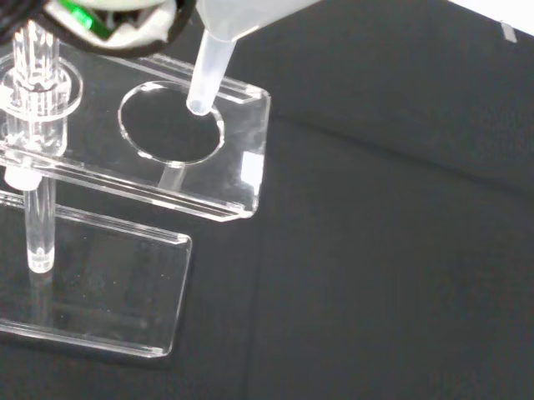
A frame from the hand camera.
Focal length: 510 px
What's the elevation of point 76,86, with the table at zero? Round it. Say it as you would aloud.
Nineteen centimetres

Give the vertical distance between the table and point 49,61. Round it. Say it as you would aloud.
Twenty centimetres

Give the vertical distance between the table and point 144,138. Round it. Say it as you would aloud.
Nineteen centimetres

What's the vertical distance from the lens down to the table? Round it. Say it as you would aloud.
Thirty-six centimetres

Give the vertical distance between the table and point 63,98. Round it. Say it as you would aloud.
Nineteen centimetres

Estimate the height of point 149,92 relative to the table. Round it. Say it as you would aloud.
Nineteen centimetres

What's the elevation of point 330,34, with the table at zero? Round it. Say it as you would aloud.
Zero centimetres

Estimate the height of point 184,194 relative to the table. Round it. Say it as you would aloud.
Nineteen centimetres

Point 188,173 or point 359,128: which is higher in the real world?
Point 188,173

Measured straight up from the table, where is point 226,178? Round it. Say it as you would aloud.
Nineteen centimetres

